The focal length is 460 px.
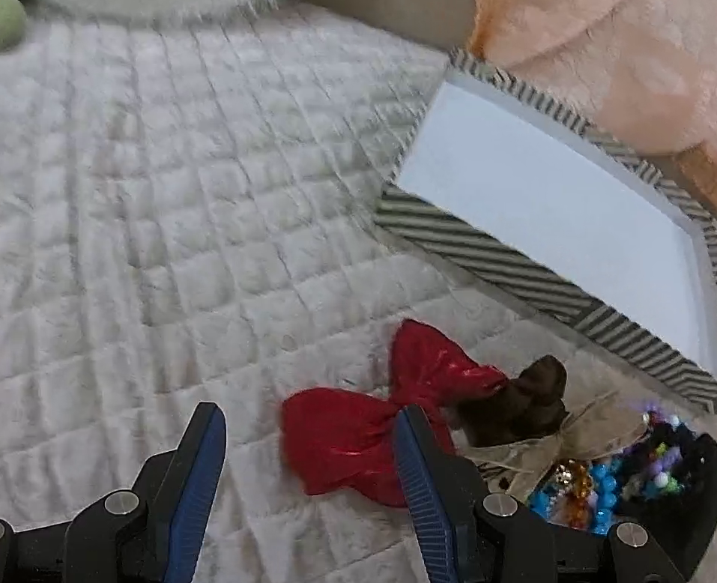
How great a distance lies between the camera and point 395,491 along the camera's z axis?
0.590 ft

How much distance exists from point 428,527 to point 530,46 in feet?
1.61

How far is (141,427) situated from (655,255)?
0.43 metres

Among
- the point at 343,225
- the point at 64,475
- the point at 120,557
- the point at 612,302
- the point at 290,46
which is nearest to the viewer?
the point at 120,557

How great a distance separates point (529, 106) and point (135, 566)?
458 mm

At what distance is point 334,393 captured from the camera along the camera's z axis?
0.20 m

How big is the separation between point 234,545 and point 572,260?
294 mm

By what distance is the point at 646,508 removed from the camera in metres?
0.21

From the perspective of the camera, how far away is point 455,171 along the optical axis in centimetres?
33.9

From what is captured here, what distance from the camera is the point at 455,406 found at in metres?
0.23

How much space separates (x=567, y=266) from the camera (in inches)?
12.55

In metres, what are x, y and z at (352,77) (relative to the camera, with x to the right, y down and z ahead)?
(-0.002, -0.193, 0.387)

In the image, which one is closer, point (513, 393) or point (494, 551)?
point (494, 551)

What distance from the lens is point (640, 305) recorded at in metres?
0.32

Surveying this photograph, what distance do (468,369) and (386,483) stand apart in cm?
6.9

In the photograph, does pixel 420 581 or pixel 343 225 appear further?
pixel 343 225

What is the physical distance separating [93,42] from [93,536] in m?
0.44

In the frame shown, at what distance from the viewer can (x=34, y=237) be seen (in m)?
0.22

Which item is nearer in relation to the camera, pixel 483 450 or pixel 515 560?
pixel 515 560

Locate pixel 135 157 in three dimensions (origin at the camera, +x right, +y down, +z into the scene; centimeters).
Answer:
(-14.3, -9.0, 26.9)

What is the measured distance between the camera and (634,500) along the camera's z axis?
22.2 centimetres

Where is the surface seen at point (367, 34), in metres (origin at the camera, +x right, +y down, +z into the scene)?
(0.017, -0.286, 0.461)

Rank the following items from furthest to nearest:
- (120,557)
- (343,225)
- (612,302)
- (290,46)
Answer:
(290,46), (612,302), (343,225), (120,557)
